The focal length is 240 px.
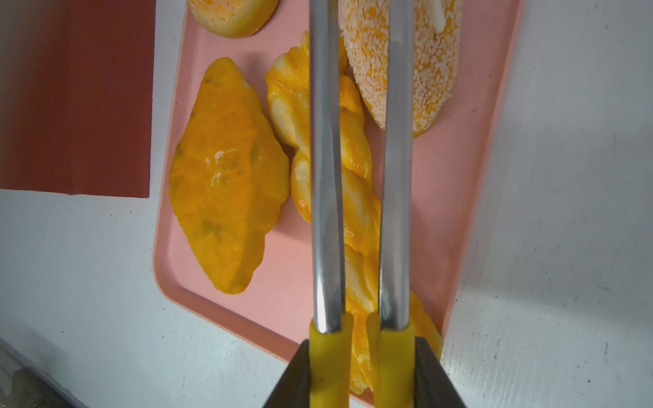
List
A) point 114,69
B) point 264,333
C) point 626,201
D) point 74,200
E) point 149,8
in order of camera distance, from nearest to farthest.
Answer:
point 626,201
point 264,333
point 114,69
point 149,8
point 74,200

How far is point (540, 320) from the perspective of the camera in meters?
0.124

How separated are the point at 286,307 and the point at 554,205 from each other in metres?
0.187

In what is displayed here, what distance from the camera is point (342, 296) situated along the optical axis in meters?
0.072

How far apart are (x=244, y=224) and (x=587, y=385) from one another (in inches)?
8.07

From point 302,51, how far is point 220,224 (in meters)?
0.116

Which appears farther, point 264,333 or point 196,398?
point 196,398

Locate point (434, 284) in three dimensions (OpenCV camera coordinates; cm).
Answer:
(6.9, 4.8, 14.5)

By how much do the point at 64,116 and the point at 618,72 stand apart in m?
0.356

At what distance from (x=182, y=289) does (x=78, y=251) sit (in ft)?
0.596

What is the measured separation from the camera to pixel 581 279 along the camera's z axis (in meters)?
0.117

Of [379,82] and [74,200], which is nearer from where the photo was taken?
[379,82]

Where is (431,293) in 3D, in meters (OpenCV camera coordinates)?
(0.067, 0.053, 0.145)

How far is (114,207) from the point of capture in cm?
28.0

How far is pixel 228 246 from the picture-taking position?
5.48 inches

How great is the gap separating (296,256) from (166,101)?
19.6 centimetres

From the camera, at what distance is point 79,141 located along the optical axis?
20.2 cm

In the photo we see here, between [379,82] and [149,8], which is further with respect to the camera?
[149,8]

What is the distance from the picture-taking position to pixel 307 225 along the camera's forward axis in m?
0.181

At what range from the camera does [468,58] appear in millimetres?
140

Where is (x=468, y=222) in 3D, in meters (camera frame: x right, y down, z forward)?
(0.086, 0.011, 0.138)

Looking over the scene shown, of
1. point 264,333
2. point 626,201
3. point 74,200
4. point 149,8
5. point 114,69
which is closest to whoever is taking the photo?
point 626,201

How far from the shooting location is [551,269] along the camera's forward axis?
123 mm
